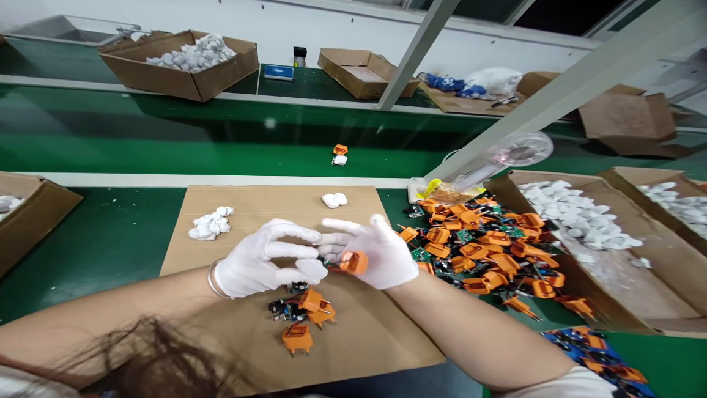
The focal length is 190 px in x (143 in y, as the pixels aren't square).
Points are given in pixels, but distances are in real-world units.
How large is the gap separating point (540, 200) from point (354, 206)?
0.442m

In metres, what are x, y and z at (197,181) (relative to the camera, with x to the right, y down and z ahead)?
(-0.300, -0.046, 0.320)

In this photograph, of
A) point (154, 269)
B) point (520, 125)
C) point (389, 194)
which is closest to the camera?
point (154, 269)

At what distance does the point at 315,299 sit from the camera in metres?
0.236

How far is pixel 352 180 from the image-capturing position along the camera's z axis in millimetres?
446

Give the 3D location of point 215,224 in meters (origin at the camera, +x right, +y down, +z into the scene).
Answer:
(-0.221, 0.055, 0.269)

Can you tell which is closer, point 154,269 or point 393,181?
point 154,269

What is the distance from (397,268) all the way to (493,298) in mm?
246

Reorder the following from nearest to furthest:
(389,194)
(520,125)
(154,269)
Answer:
(154,269) < (520,125) < (389,194)

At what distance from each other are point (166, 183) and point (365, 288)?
432mm

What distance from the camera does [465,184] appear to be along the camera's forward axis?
0.414m

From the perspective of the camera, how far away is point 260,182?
0.365m

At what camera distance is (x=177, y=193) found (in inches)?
11.82

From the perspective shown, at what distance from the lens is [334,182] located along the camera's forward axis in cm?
42.4

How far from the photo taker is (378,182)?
471mm

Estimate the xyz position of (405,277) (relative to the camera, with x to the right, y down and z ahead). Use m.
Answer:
(0.060, 0.127, 0.250)

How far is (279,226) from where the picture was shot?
0.211 meters

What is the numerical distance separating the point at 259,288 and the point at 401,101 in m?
0.920

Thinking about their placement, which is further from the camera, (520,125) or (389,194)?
(389,194)

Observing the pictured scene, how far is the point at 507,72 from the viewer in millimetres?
1013

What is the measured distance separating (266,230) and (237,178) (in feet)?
0.728

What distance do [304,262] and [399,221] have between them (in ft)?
0.850
